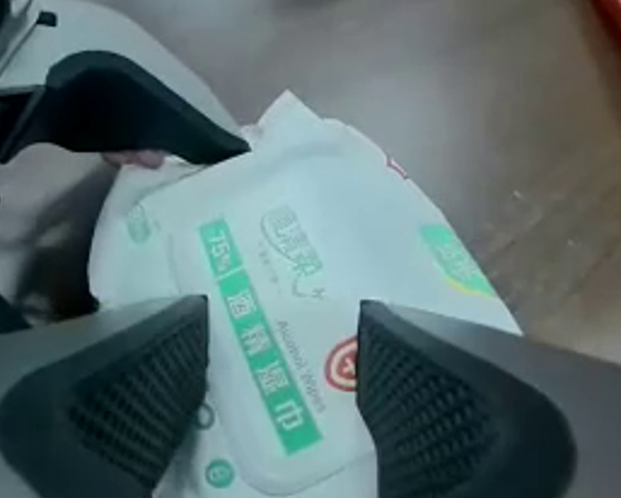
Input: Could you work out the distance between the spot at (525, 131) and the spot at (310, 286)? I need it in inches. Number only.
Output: 6.0
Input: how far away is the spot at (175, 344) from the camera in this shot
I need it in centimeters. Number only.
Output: 9.2
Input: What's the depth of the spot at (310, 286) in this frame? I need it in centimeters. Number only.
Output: 12.0
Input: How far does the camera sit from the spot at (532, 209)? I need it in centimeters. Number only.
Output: 16.4
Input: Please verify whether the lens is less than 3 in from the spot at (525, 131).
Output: no
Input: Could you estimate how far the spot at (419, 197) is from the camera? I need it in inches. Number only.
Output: 5.6
